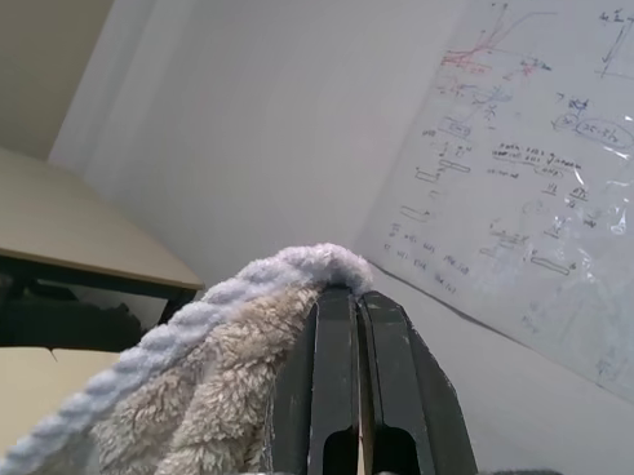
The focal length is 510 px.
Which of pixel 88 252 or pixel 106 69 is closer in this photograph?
pixel 88 252

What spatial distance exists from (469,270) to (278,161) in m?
0.731

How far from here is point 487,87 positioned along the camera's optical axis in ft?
4.317

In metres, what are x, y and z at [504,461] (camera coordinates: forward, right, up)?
(1.125, 0.421, -0.505)

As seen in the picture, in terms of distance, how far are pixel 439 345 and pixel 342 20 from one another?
1043mm

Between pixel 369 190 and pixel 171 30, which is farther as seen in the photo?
pixel 171 30

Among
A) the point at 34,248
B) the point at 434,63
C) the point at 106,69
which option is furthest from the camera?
the point at 106,69

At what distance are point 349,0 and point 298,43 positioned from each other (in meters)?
0.208

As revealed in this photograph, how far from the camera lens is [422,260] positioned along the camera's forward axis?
52.24 inches

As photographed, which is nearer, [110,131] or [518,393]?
[518,393]

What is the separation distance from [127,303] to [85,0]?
1.302 meters

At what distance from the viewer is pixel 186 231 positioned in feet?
6.148

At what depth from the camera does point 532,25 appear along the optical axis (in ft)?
4.197

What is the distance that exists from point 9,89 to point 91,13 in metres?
0.441

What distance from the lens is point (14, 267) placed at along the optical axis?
1.009m

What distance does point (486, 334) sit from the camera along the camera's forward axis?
1.198 metres

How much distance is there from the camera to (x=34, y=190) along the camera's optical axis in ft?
4.922

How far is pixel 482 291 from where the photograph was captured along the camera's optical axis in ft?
4.014

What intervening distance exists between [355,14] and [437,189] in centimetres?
65.0

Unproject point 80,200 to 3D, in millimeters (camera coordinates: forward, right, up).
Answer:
(1650, -781, 120)

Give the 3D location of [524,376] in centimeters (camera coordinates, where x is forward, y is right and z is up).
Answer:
(113.3, 46.5, -31.2)

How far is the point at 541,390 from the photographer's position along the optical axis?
3.636 ft

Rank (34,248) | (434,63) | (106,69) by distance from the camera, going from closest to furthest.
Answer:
(34,248), (434,63), (106,69)
